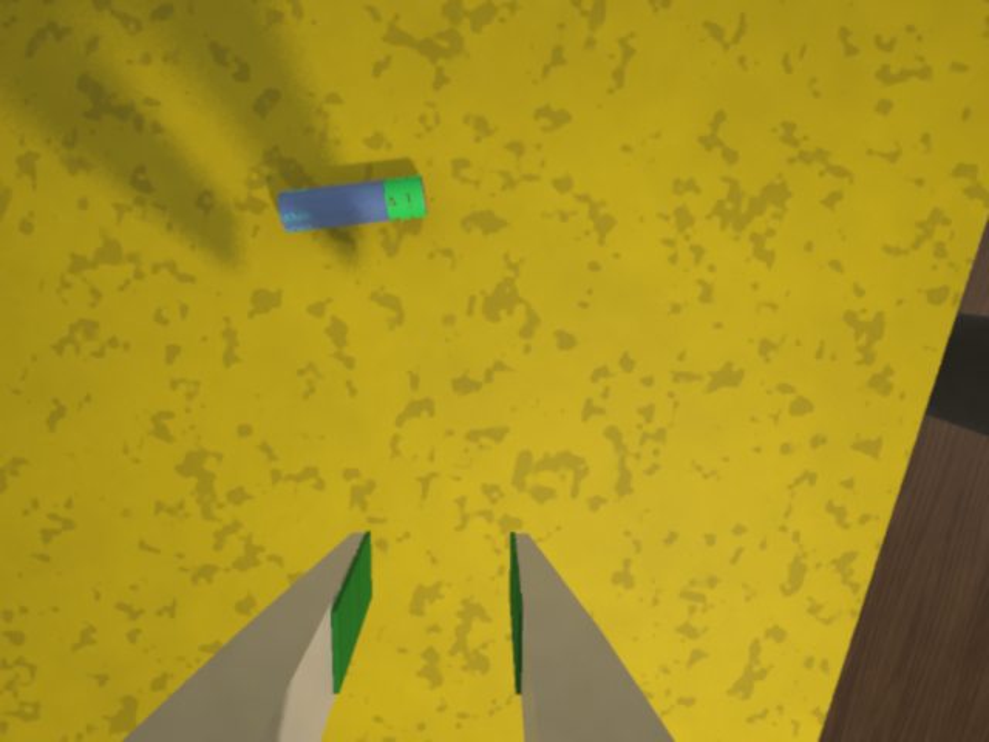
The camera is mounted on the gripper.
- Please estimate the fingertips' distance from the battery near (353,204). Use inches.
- 5.2 in away.
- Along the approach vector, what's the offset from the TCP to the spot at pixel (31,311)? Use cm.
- About 10.7 cm, forward only.
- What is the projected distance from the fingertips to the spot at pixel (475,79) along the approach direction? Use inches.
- 4.3 in or so.
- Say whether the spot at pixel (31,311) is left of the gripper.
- Yes.
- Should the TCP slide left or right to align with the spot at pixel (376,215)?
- Left for the spot at pixel (376,215).
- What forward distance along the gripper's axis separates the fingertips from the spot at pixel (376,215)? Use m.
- 0.096 m forward.
